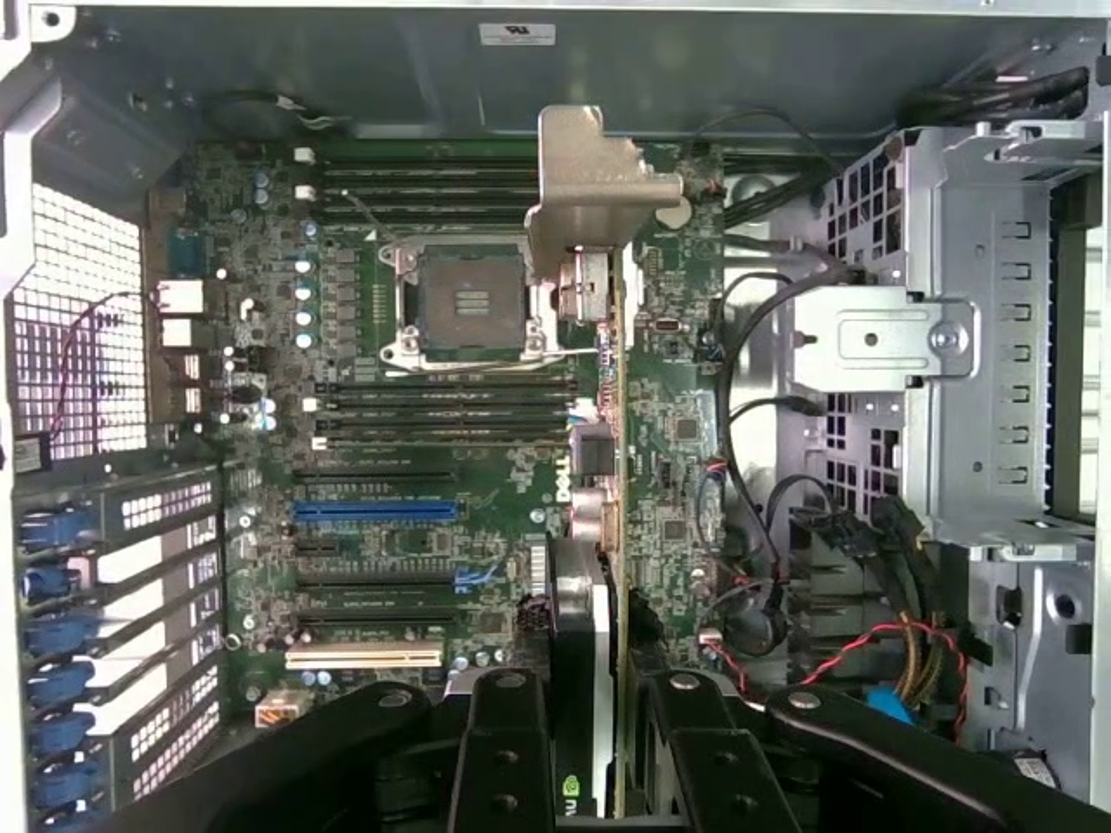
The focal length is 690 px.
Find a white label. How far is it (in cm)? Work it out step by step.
Position in the image: (495, 33)
Edge pixels: (481, 34), (554, 34)
Apparent size = 554 − 481 = 73 px
Actual size ≈ 2.9 cm
Distance from the camera = focal length × actual size / apparent size = 690 × 2.9 / 73 = 27.4 cm
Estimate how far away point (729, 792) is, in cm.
7.6
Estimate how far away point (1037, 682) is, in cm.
29.8
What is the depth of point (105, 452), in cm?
31.1
